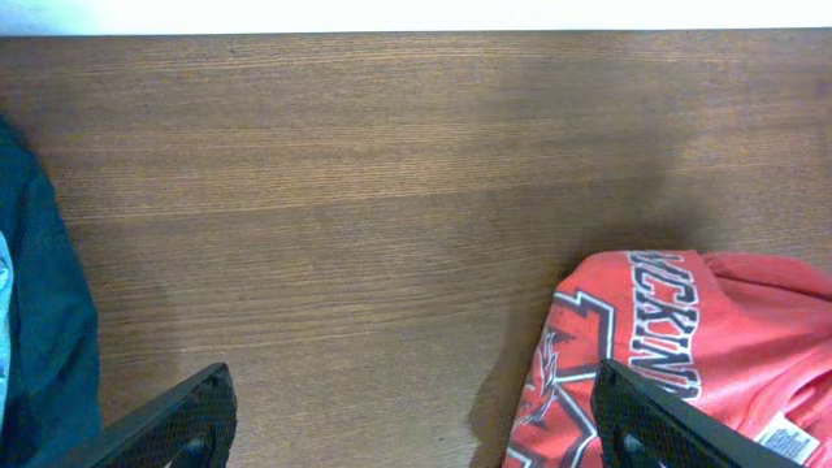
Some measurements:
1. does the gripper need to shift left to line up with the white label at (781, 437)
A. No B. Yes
A
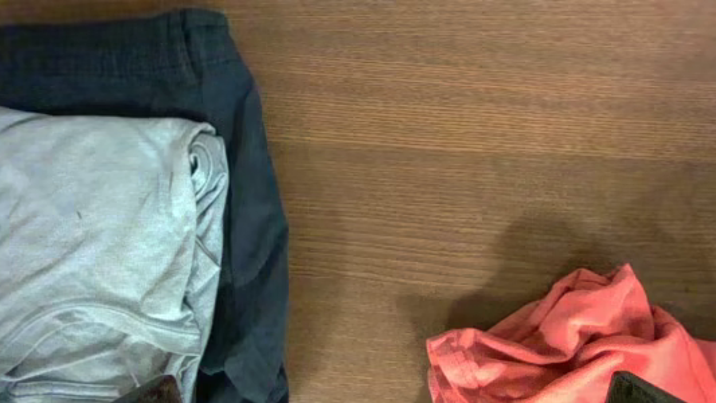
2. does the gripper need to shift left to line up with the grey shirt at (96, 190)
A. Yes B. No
A
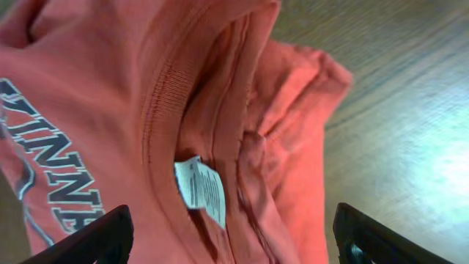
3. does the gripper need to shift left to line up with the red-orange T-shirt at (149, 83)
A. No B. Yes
B
